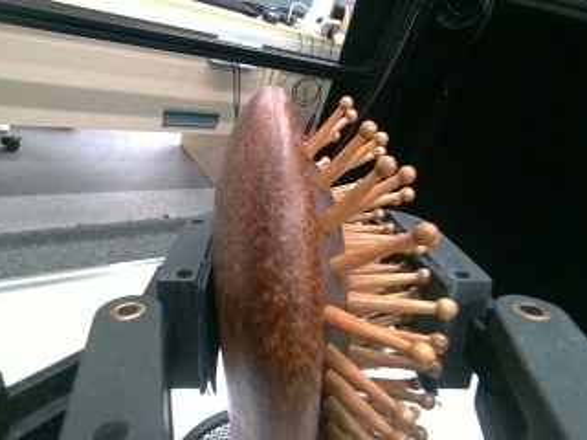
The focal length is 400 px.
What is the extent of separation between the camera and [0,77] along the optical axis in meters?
1.00

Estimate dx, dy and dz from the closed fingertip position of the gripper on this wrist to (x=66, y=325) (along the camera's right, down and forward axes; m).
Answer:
(-0.186, 0.079, 0.196)

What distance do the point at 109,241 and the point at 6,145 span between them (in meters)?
0.69

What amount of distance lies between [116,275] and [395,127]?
121.0 cm

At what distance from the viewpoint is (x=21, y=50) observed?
98.6 centimetres

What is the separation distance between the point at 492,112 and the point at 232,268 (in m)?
1.34

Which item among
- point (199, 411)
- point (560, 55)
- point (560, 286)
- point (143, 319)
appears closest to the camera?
point (143, 319)

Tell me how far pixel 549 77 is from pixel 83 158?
1669mm

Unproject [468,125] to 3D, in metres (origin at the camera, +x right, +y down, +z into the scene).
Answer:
(0.547, -0.297, 1.291)

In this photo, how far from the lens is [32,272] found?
1.08 meters

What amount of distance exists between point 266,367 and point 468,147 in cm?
137.7

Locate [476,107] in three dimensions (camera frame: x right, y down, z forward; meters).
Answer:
(0.557, -0.347, 1.262)

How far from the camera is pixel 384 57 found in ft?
4.14

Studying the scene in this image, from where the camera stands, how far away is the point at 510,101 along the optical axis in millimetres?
1176

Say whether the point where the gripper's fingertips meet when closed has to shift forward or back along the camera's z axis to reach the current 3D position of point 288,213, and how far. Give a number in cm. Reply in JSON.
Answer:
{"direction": "back", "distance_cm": 4.4}

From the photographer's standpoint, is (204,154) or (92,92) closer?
(92,92)

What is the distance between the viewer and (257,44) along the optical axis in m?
1.32

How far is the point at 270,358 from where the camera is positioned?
65 mm

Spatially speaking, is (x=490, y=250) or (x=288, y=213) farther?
(x=490, y=250)

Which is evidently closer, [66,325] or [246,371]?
[246,371]

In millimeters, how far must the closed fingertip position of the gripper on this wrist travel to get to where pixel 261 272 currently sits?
47

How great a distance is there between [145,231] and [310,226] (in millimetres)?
1432

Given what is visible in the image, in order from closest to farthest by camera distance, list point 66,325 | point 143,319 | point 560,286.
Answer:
point 143,319 → point 66,325 → point 560,286

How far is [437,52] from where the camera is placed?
4.235 ft

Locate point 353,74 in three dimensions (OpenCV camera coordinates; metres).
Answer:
(0.181, -0.452, 1.247)

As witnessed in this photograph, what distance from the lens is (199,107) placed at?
1.38 meters

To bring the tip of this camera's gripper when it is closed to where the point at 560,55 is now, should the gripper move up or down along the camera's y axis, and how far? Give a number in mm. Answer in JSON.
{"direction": "up", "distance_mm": 424}
